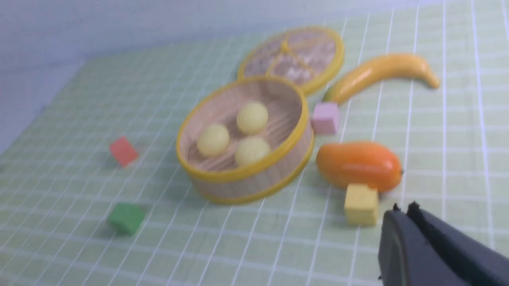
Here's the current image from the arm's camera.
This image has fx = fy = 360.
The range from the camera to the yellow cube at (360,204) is 42 cm.
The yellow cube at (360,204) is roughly 4 cm across.
